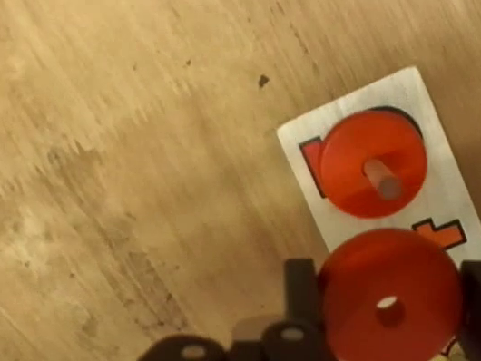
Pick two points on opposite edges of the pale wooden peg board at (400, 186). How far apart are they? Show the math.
Actual size ≈ 5.6 cm
Edge pixels: (315, 221), (457, 163)
Size in the image = sqrt((457 - 315)^2 + (221 - 163)^2) = 153 px
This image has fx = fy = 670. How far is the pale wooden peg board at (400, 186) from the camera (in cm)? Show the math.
Distance = focal length * actual size / size in the image = 670 * 5.6 / 153 = 24.5 cm
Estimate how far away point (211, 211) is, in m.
0.254
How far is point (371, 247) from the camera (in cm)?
17.1
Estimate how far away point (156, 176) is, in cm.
25.3
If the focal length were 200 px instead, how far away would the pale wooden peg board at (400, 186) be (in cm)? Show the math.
Distance = focal length * actual size / size in the image = 200 * 5.6 / 153 = 7.3 cm
